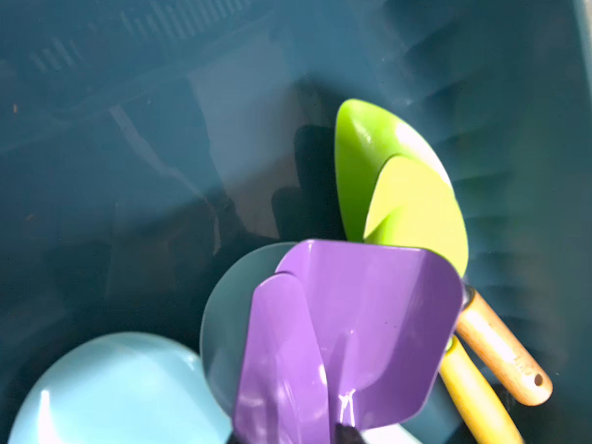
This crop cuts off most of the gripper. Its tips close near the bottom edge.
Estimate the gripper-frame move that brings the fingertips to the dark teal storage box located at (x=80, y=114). left by 7.0 cm, up by 7.7 cm and forward by 5.3 cm
